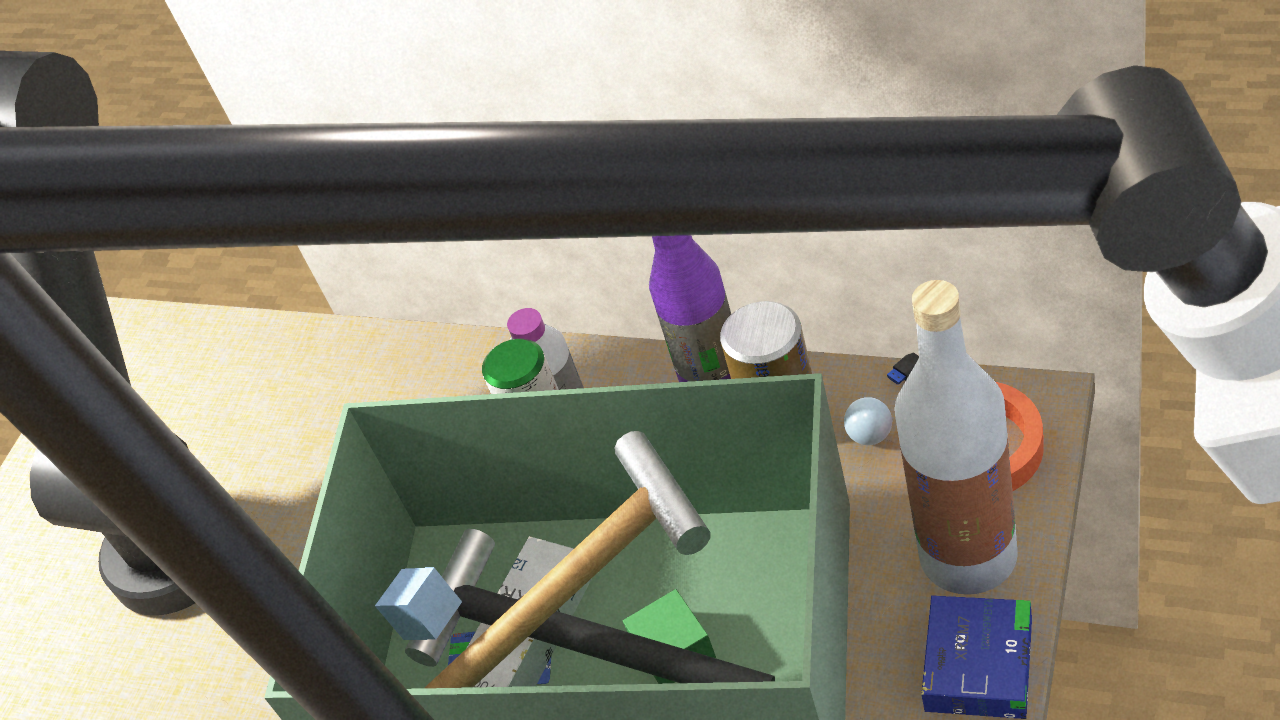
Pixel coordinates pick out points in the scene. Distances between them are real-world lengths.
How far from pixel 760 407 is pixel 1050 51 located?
500 millimetres

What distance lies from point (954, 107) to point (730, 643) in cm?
60.7

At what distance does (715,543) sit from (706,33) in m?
0.538

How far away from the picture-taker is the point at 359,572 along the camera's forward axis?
130.1 centimetres

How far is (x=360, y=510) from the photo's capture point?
1.311 m

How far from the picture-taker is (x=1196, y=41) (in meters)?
2.929

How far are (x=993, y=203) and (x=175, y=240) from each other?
313 millimetres

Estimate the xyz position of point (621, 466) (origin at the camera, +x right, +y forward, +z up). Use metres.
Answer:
(-0.015, 1.325, -0.086)

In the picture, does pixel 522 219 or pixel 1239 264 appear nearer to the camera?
pixel 522 219

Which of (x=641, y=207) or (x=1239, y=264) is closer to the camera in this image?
(x=641, y=207)

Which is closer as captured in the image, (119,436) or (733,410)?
(119,436)

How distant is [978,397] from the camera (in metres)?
1.117

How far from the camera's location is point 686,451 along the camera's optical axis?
1.301m

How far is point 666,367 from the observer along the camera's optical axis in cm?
148.2

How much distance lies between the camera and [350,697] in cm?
82.8

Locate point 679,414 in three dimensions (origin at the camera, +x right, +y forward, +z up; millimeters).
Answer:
(30, 1265, -42)

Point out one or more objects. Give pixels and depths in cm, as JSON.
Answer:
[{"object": "bottle", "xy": [955, 453], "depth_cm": 113.0}, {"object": "hammer", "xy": [569, 629], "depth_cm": 124.2}]

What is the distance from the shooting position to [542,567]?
4.313 feet
